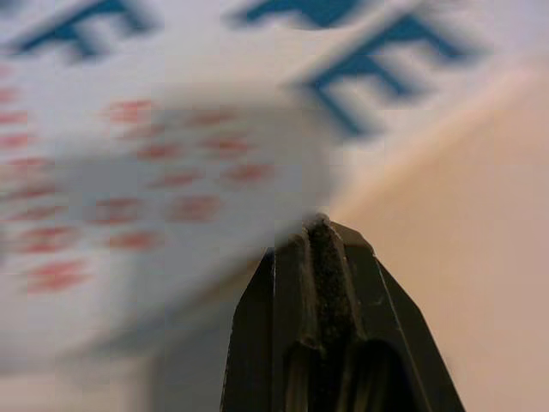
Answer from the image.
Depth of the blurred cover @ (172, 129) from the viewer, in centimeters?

Roughly 10.1 centimeters.

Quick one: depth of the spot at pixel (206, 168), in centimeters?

It's about 9.3 centimeters away.

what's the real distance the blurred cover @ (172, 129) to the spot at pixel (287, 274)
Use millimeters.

Estimated: 58 millimeters.

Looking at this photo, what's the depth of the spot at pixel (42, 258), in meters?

I'd estimate 0.083 meters.

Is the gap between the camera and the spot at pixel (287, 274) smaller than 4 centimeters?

No.

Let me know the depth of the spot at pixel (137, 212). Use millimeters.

88 millimeters or so.

